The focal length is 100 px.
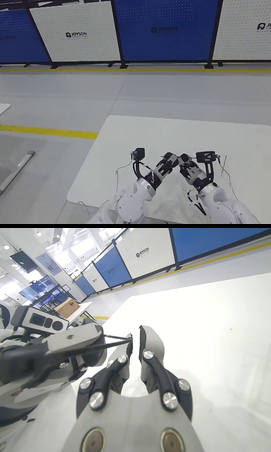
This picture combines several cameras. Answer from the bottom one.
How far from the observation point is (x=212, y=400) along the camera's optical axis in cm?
16.4

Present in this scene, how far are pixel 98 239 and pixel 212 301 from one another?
17.274 feet

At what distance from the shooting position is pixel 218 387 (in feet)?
0.563

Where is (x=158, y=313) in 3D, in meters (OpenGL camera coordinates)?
(0.089, 0.087, -0.389)

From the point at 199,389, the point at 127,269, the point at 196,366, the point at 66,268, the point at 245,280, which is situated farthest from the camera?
the point at 66,268

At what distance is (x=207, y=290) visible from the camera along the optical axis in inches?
13.04

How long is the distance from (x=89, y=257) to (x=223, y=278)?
5132 mm

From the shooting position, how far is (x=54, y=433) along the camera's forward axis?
110.8 centimetres

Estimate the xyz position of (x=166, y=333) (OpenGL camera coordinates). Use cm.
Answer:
(9.4, 0.5, -30.6)

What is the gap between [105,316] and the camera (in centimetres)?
220.9

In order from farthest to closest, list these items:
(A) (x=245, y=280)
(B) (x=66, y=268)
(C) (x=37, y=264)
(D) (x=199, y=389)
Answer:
(B) (x=66, y=268) > (C) (x=37, y=264) > (A) (x=245, y=280) > (D) (x=199, y=389)

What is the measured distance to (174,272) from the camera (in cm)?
195.8

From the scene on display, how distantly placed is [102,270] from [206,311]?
12.604 feet

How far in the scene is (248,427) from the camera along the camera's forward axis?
0.130 m

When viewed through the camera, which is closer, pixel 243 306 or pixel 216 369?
pixel 216 369

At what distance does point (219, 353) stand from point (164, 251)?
98.30 inches

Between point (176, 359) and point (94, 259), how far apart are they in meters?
4.027

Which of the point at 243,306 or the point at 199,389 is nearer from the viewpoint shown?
the point at 199,389

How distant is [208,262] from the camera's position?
1.607 metres

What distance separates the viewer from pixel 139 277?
269.8 cm

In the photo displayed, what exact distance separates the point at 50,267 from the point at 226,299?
19.491ft

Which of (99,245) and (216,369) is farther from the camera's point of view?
(99,245)

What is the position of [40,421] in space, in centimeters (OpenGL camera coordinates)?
(-139.5, -124.0, -132.2)
